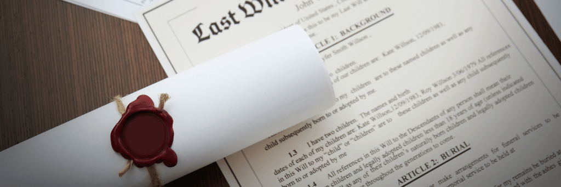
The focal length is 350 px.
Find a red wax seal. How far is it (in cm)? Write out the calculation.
Position in the image: (144, 134)
Edges: (129, 103), (167, 166)
Span in the image = √((167 - 129)² + (166 - 103)²) = 74 px
Physical span ≈ 3.6 cm
Depth = focal length · physical span / span in the image = 350 · 3.6 / 74 = 17.0 cm
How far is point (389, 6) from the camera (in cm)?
21.9
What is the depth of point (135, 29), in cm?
21.9
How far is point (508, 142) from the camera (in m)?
0.210
